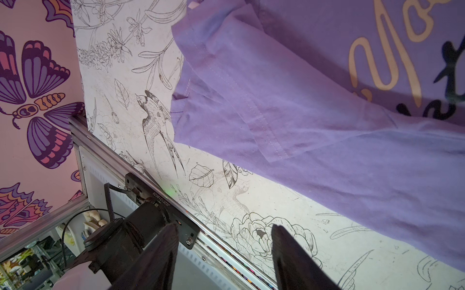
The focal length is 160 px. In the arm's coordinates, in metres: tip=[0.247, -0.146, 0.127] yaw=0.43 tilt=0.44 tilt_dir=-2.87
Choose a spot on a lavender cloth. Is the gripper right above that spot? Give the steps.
Lavender cloth: at (259, 110)
Going straight down, the gripper lands at: (267, 149)
Gap right in the image ≈ -0.013 m
Gap up in the image ≈ 0.043 m
Image right, in the arm's axes = (cos(yaw), sin(yaw)) = (cos(0.43), sin(0.43)) = (0.909, 0.417)
Image up, in the arm's axes = (-sin(yaw), cos(yaw)) = (-0.417, 0.909)
Move = gap right × image right + gap up × image up = -0.013 × (0.909, 0.417) + 0.043 × (-0.417, 0.909) = (-0.030, 0.034) m
Target = tip + move = (0.247, -0.146) + (-0.030, 0.034) = (0.217, -0.112) m
Distance to move = √((-0.030)² + 0.034²) = 0.045 m
Lined up (within 0.02 m)? 0.045 ≥ 0.02, so no
